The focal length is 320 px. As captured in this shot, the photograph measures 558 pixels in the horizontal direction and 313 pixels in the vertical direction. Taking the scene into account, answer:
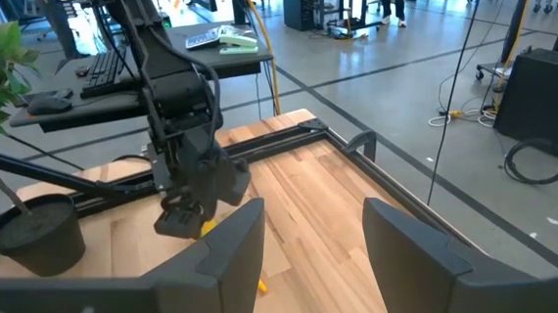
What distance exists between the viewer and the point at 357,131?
2458mm

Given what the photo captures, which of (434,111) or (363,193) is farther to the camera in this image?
(434,111)

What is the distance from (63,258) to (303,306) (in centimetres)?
40.3

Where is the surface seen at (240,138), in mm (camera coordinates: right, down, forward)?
(-103, -49, 853)

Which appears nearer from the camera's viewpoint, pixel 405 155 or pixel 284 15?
pixel 405 155

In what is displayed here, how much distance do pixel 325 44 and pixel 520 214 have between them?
3.35m

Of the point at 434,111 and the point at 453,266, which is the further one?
the point at 434,111

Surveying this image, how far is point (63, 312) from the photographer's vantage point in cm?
3.5

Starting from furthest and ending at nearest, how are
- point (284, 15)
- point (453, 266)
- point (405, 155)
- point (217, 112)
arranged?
point (284, 15) > point (405, 155) > point (217, 112) > point (453, 266)

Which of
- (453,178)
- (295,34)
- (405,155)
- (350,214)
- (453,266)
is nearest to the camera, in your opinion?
(453,266)

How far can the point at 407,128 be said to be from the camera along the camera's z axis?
2445mm

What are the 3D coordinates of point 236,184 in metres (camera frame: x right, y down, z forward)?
(-0.062, 0.041, 0.465)

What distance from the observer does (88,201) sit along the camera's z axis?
2.184 feet

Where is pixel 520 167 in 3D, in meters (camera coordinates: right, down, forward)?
(1.519, 0.071, 1.932)

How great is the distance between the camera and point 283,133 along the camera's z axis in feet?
2.72

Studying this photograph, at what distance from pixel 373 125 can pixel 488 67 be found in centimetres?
146.7

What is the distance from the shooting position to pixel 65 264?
541 millimetres

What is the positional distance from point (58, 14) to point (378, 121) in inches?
148.70

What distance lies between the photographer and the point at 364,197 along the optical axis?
64.2 centimetres

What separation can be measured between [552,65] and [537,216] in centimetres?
92.5

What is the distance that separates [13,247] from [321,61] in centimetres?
373.8

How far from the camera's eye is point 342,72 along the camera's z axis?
3476 mm

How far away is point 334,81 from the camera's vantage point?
10.798ft
